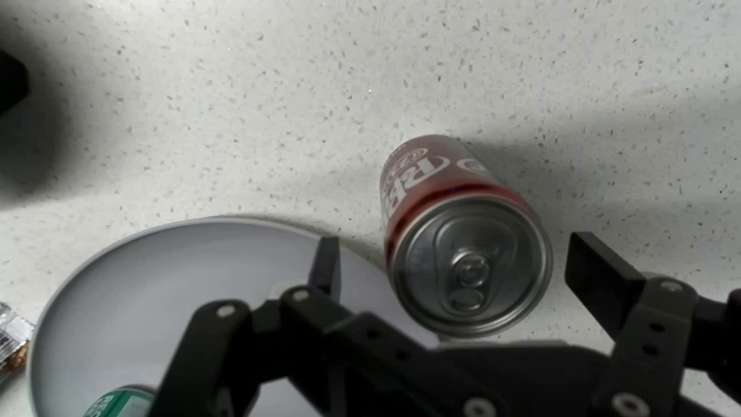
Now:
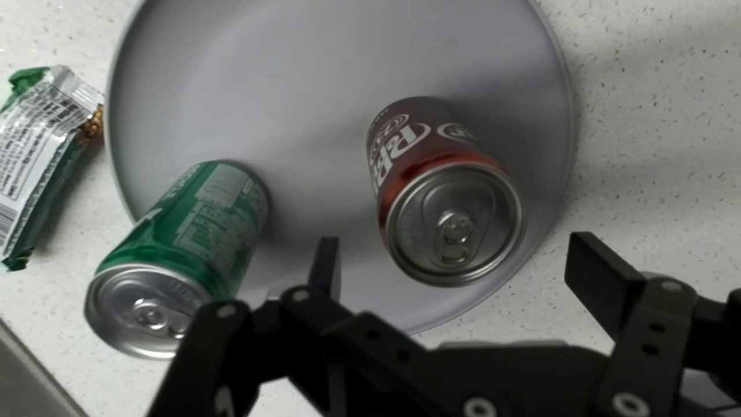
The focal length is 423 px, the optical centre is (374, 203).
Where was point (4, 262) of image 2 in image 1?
out of view
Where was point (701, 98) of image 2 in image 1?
hidden
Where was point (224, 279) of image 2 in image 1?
out of view
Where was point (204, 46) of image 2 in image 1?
[128, 298]
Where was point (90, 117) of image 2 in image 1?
[17, 349]
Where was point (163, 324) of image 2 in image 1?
out of view
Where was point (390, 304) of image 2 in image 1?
out of view
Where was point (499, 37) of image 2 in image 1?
[387, 310]
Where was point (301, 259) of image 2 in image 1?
out of view
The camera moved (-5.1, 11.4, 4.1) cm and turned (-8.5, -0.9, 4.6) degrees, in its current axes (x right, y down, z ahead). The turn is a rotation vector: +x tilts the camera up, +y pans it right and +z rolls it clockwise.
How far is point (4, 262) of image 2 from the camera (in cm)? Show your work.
Match in image 1: out of view, so can't triangulate
Depth: about 26.0 cm
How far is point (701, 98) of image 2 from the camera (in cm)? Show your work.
Match in image 1: hidden, so can't triangulate
Depth: about 25.0 cm
